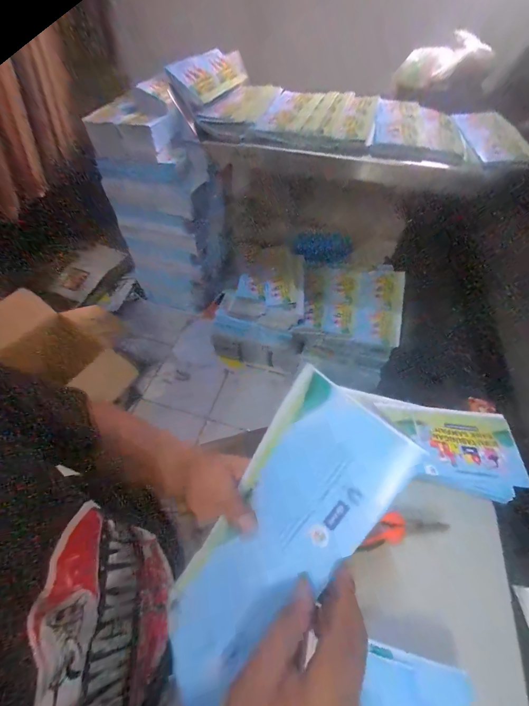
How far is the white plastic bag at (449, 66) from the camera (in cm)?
80.7
